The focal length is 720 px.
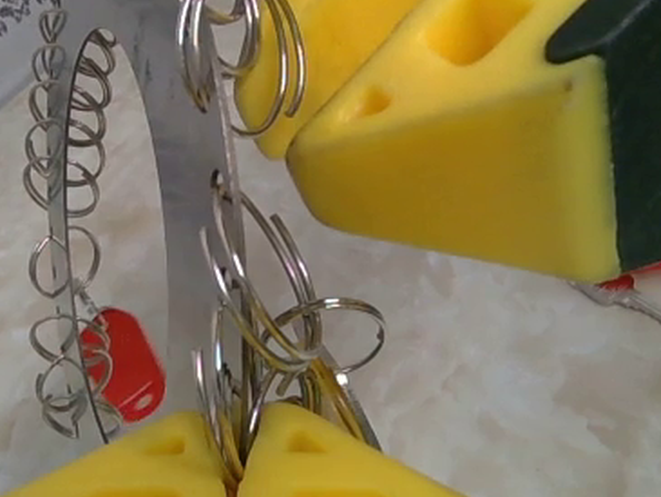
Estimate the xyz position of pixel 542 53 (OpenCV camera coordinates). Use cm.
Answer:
(2.1, -1.9, 7.3)

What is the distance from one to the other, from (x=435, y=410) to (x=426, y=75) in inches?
11.45

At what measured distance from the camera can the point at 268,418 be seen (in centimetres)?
8.9

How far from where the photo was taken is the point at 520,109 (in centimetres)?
7.4

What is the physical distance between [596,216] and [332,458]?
4.0 centimetres

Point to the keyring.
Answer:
(182, 204)

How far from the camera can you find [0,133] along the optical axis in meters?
0.58

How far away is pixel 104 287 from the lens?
0.44 m

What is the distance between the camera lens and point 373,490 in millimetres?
74

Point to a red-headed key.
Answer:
(125, 363)

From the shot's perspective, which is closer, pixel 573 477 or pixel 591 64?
pixel 591 64

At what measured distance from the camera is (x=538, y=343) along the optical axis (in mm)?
371

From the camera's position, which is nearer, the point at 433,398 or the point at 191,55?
the point at 191,55

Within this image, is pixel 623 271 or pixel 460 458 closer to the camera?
pixel 623 271

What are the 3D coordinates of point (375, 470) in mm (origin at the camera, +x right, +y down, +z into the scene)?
(4, 23, 77)

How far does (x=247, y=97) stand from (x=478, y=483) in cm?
26.7

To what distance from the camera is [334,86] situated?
107 mm

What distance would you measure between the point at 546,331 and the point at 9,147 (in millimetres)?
439

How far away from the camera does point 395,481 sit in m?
0.08
